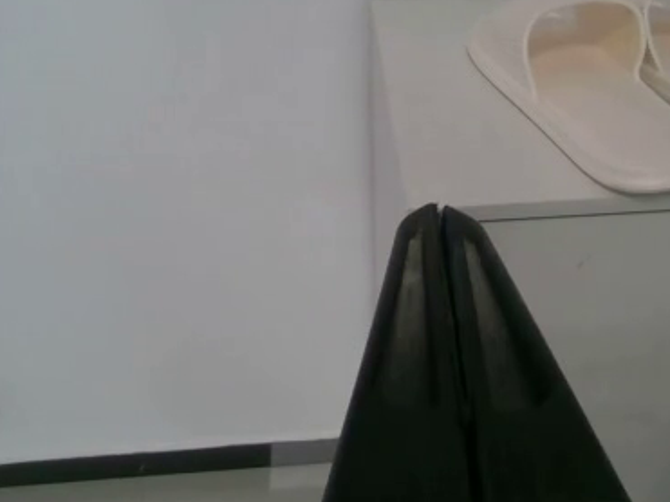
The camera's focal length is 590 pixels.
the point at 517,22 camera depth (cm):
36.0
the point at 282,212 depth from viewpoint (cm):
66.2
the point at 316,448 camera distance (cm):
97.4
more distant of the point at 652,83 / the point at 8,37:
point at 8,37
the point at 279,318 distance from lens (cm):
77.0
